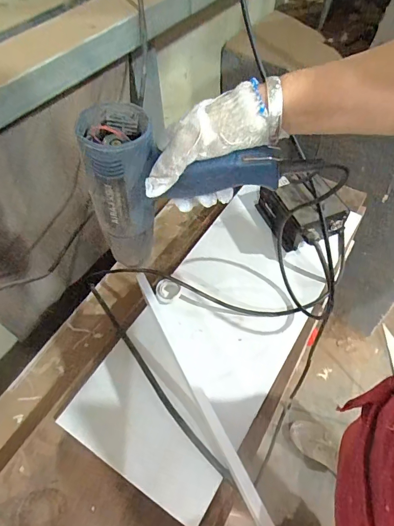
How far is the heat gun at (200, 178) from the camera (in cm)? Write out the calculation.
Endpoints: (87, 184), (279, 184)
Actual span ≈ 21.4 cm
Apparent span = 279 − 87 = 192 px
Focal length ≈ 380 px
Depth = focal length × actual span ÷ apparent span = 380 × 21.4 ÷ 192 = 42.4 cm
